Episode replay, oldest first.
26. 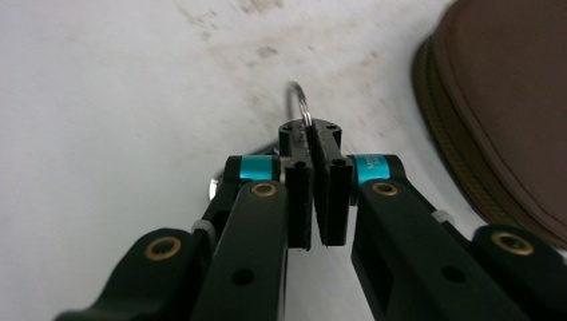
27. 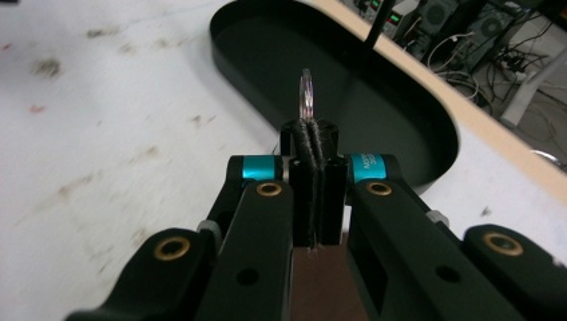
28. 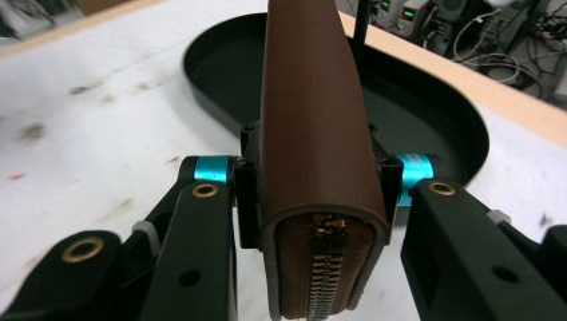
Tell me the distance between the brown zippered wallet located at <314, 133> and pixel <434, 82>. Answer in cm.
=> Just about 21.1 cm.
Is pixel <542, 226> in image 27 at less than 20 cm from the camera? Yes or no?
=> No.
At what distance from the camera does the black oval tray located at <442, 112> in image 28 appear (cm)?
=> Close to 24.8 cm.
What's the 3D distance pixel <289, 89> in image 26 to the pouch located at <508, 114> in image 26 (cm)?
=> I'd say 8.2 cm.
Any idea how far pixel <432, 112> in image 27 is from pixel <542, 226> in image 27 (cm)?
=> I get 14.1 cm.
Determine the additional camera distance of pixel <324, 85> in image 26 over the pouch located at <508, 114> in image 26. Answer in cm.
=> 3.7 cm behind.
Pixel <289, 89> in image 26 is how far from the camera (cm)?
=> It's roughly 13.0 cm from the lens.
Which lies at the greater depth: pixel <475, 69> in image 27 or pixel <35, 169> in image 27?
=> I think pixel <475, 69> in image 27.
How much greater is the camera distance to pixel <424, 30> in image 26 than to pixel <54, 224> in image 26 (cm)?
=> 3.8 cm behind.
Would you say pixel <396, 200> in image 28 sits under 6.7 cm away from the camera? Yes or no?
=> No.
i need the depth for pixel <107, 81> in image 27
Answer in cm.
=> 28.6 cm or so.
